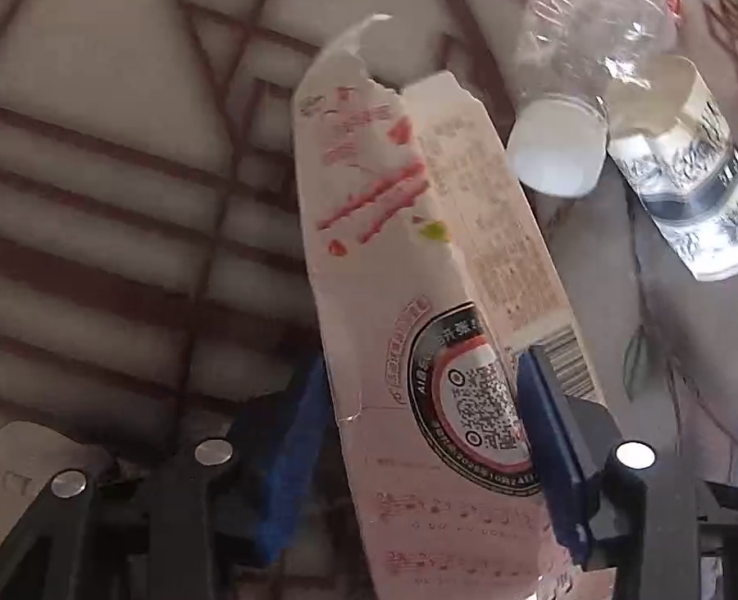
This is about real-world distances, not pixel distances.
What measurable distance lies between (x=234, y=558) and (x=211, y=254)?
83mm

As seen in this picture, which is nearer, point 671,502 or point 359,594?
point 671,502

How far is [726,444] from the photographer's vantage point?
214mm

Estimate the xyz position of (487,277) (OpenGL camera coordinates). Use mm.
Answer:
(28, 5, -119)

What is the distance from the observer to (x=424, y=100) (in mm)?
131

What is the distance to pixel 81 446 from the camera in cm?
11.3

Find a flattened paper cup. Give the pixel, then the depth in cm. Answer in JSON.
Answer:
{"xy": [687, 191], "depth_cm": 17.2}

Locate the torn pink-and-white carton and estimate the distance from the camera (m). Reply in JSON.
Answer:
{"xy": [425, 273], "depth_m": 0.108}

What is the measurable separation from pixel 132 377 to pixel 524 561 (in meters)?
0.10

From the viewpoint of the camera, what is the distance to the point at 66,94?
11.8 cm

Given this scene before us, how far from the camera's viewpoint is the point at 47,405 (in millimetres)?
112

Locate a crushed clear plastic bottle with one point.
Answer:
(599,9)

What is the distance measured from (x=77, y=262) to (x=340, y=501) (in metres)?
0.10

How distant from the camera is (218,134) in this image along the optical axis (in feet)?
0.44

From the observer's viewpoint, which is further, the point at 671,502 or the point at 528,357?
the point at 528,357

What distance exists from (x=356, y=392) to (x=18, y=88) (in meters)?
0.13

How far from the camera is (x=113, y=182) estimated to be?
0.405ft

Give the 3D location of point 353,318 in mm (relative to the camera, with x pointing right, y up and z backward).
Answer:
(-4, -4, -111)

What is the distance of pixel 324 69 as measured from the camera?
0.13 metres

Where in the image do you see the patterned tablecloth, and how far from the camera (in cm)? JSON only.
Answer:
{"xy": [15, 140], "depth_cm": 11.2}

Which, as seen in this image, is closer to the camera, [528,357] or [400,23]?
[528,357]
